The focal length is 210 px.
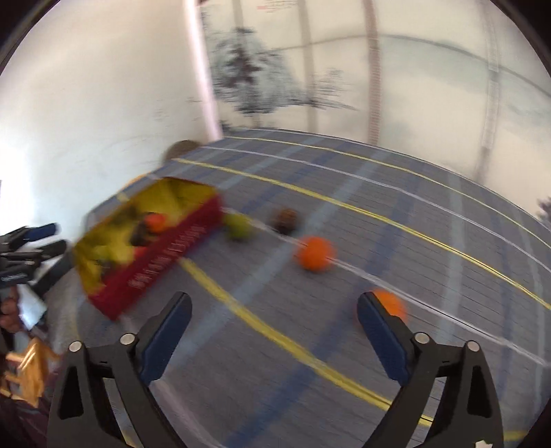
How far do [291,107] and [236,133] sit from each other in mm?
645

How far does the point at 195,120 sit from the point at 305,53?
1161mm

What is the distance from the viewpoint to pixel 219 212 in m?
0.294

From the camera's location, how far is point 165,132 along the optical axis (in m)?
1.474

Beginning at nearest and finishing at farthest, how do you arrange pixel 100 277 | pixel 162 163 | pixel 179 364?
pixel 179 364 → pixel 100 277 → pixel 162 163

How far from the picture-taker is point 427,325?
155 mm

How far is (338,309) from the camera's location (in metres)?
0.190

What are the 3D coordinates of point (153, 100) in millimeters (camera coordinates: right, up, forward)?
(-965, 1068, 1257)

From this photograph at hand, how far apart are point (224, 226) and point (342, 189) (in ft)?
0.690

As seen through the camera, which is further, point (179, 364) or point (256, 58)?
point (256, 58)

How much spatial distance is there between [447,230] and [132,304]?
452mm

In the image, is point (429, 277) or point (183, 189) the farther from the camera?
point (183, 189)

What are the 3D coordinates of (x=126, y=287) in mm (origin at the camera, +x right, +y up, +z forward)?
(-166, -61, 194)

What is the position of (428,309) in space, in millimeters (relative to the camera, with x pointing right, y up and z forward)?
(162, -79, 168)

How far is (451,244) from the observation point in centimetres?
22.5

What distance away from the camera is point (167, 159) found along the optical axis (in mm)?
1524

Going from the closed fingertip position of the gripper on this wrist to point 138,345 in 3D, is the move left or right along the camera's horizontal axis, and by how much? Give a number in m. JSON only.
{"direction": "left", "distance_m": 0.052}

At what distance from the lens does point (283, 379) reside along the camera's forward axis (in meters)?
0.145

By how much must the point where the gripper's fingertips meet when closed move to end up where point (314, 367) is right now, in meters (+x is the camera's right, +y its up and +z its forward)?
(0.034, -0.075, 0.020)

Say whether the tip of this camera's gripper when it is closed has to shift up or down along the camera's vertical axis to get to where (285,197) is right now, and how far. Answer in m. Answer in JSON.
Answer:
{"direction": "up", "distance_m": 0.097}

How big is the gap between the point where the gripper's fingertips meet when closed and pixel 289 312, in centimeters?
7.7

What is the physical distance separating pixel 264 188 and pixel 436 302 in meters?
0.323

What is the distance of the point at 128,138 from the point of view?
1.258m

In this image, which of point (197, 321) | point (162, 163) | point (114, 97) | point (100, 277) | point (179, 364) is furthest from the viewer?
point (162, 163)

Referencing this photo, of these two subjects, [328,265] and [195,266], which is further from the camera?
[195,266]

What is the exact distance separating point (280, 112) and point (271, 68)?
0.317 meters

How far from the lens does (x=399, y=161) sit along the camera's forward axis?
0.441m
